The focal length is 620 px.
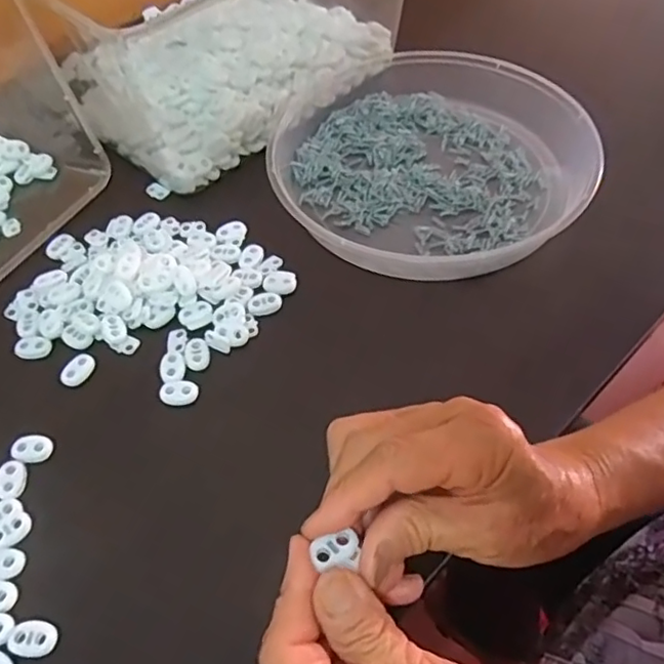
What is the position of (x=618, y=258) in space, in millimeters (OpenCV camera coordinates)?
(188, -48, 407)

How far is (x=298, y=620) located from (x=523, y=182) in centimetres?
35.9

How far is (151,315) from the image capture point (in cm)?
40.8

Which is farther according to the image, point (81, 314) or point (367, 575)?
point (81, 314)

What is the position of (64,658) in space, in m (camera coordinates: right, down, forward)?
(-0.126, 0.154, 0.293)

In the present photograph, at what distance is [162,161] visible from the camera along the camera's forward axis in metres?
0.471

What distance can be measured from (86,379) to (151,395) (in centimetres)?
4.4

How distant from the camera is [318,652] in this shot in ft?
0.736

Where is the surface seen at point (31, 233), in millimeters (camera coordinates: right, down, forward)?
(-228, -75, 469)

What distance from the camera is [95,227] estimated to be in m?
0.469

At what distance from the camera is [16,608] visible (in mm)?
305

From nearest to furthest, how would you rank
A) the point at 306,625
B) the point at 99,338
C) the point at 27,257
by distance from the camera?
the point at 306,625 → the point at 99,338 → the point at 27,257

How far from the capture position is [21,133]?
1.676 ft

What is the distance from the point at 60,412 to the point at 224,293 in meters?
0.125

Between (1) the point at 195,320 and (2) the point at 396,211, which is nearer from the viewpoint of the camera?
(1) the point at 195,320

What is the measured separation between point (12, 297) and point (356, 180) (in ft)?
0.859

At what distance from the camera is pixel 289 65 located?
51.4 cm

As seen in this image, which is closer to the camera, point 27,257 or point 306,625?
point 306,625

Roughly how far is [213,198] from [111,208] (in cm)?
8.0

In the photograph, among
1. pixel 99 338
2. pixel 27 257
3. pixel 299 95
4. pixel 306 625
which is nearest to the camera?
pixel 306 625

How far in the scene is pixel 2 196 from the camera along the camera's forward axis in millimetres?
487

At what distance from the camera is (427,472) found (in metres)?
0.239

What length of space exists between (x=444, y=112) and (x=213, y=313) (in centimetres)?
26.9
